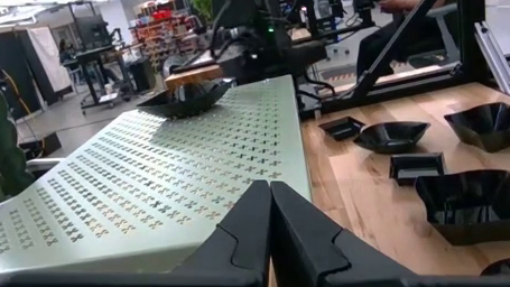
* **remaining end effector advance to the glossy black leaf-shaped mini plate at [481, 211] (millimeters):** 284
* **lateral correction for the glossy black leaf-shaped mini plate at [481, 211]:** right
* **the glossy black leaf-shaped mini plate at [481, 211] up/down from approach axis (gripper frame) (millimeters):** down by 177
